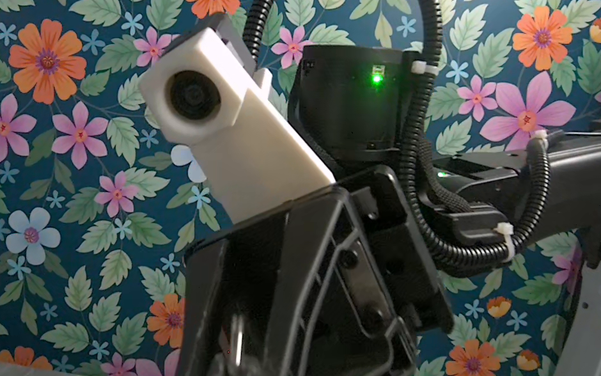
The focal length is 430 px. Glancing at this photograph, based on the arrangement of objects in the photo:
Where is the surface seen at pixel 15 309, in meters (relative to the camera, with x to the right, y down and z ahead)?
(-0.465, 0.185, 0.662)

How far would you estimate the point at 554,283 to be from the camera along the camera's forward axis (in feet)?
2.525

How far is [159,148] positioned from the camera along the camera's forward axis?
637mm

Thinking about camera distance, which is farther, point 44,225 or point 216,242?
point 44,225

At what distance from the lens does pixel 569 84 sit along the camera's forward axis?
693 mm

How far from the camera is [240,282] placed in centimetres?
17.3

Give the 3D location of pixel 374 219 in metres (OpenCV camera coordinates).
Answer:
(0.027, 0.011, 0.175)

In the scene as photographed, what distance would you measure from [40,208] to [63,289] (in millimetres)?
128

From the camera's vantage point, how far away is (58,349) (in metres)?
0.686

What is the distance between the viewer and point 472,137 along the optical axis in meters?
0.694

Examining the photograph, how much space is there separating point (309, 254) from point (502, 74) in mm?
635

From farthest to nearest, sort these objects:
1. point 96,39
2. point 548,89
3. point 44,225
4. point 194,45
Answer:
point 548,89, point 44,225, point 96,39, point 194,45

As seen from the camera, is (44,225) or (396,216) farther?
(44,225)

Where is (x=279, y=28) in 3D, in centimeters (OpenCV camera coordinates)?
(-3.5, -22.5, 62.4)

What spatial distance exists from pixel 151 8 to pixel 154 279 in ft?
1.295

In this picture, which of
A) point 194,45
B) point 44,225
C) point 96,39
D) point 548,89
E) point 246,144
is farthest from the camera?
point 548,89

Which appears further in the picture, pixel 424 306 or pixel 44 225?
pixel 44 225

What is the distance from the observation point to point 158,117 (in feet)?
0.502

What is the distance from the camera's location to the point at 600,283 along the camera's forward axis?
16.77 inches

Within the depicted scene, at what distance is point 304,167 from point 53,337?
2.257ft

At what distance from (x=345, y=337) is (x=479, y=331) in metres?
0.688

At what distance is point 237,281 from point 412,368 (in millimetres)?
71

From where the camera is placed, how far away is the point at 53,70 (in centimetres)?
59.1
